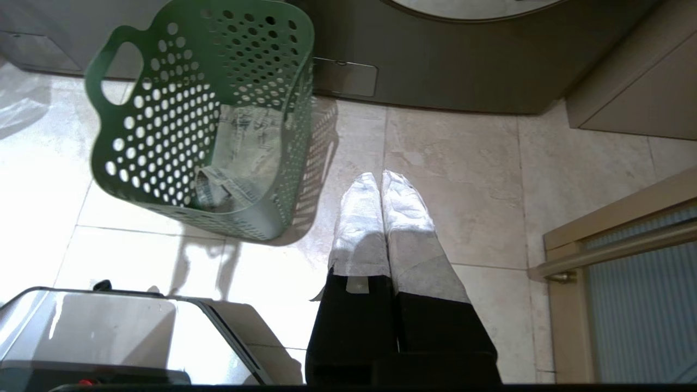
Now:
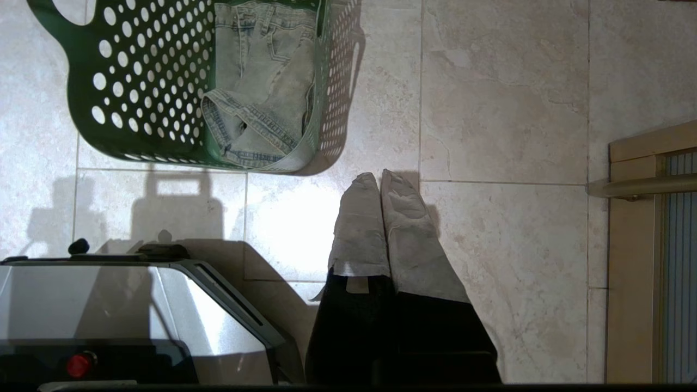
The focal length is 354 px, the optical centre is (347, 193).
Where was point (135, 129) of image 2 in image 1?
[136, 185]
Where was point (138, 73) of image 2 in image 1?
[149, 144]
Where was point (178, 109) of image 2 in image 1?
[176, 178]
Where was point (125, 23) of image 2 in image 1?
[148, 108]
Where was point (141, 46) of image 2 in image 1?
[157, 125]
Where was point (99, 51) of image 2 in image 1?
[124, 123]
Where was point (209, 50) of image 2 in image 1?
[211, 138]
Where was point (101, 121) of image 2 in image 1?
[111, 173]
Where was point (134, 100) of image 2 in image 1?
[141, 163]
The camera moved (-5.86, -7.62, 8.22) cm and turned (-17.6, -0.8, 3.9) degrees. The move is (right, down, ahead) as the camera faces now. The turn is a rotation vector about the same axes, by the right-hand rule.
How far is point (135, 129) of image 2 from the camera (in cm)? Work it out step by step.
In image 1: (136, 185)
Lens distortion: small
With the camera's turn undone = (136, 185) rotated by (17.6, 0.8, -3.9) degrees = (129, 88)
Parallax in y = 88 - 129 = -41 px
Pixels from centre = 88 - 193 = -105 px
Depth = (focal length * move down - pixels from centre * move ahead) / parallax = (354 * (-7.62) - (-105) * 8.22) / (-41) = (-2697.48 - (-863.1)) / (-41) = -1834.38 / (-41) = 44.7 cm
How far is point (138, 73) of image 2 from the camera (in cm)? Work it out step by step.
In image 1: (149, 144)
Lens distortion: small
With the camera's turn undone = (149, 144) rotated by (17.6, 0.8, -3.9) degrees = (131, 41)
Parallax in y = 41 - 73 = -32 px
Pixels from centre = 41 - 193 = -152 px
Depth = (focal length * move down - pixels from centre * move ahead) / parallax = (354 * (-7.62) - (-152) * 8.22) / (-32) = (-2697.48 - (-1249.44)) / (-32) = -1448.04 / (-32) = 45.3 cm
